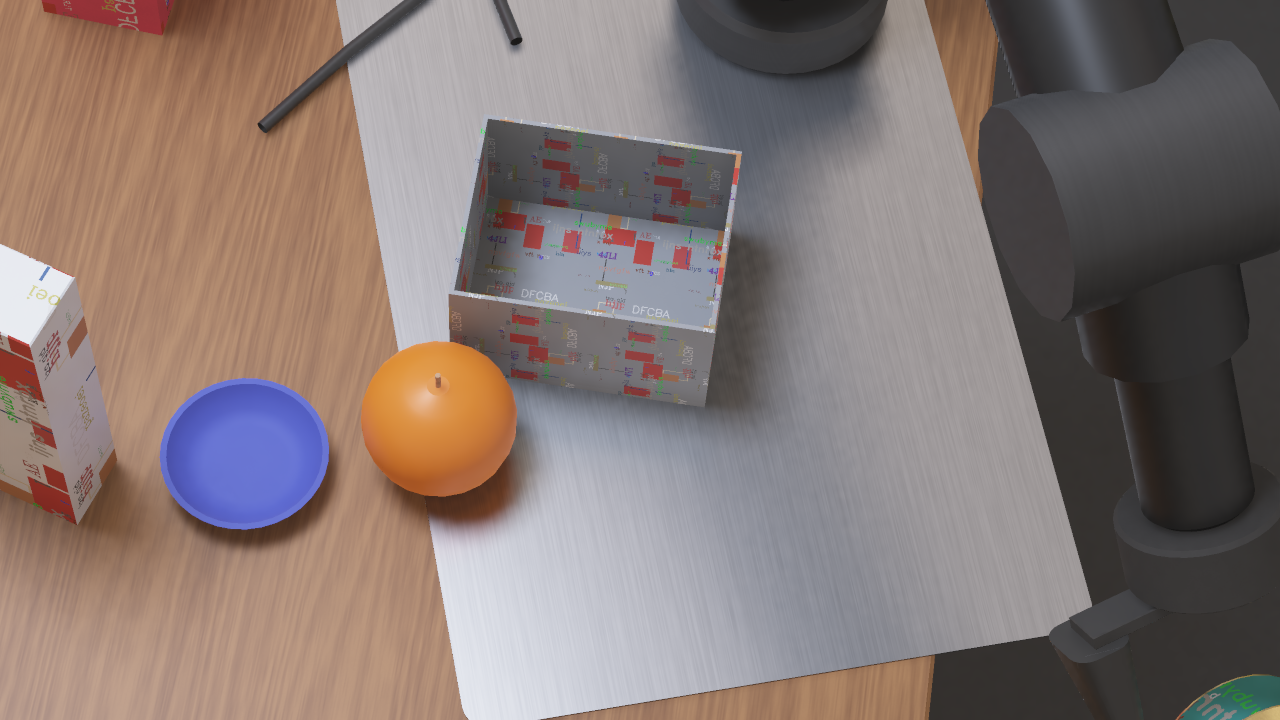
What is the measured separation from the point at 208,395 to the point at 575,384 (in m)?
0.173

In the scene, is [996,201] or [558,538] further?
[558,538]

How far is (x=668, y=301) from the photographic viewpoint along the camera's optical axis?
1572 millimetres

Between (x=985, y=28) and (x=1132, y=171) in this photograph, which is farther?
(x=985, y=28)

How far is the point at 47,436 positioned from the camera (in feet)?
4.690

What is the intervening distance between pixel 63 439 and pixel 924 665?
403 mm

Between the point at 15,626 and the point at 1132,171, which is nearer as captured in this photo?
the point at 1132,171

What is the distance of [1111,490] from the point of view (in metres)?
2.254

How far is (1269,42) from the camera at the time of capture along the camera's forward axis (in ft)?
7.985

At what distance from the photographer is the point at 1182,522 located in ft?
4.157

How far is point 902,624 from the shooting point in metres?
1.501

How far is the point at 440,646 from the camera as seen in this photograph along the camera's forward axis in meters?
1.488

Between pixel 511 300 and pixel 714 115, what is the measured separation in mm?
194

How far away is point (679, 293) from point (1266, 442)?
0.823 meters

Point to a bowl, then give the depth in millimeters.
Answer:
[244,453], 1525 millimeters

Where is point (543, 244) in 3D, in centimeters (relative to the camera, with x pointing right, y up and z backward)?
(-4.7, 5.6, -158.4)

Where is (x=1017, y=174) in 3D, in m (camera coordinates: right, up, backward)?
(0.139, 0.069, -1.202)

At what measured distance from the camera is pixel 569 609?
1.498 metres
